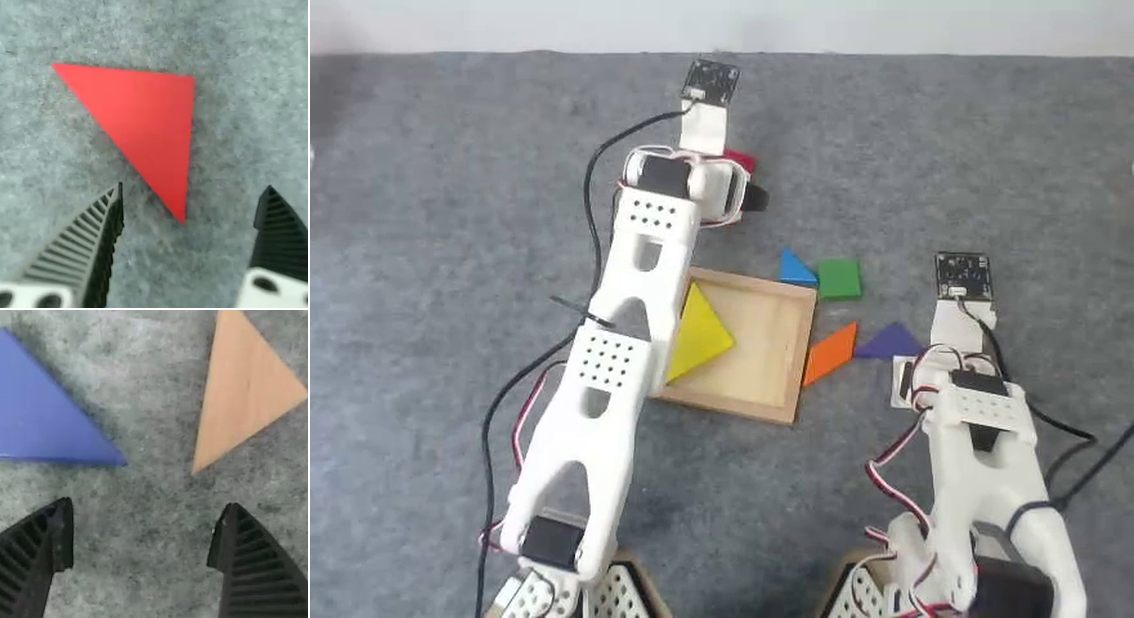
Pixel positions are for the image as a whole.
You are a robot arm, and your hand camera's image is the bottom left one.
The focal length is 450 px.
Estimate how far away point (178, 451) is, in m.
0.124
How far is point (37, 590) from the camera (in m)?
0.099
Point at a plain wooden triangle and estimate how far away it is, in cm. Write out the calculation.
Position in the image: (243, 387)
Edges: (206, 381), (306, 398)
Apparent span = sqrt((306 - 206)^2 + (398 - 381)^2) = 101 px
Physical span ≈ 2.5 cm
Depth = focal length * physical span / apparent span = 450 * 2.5 / 101 = 11.1 cm
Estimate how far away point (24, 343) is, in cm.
12.1
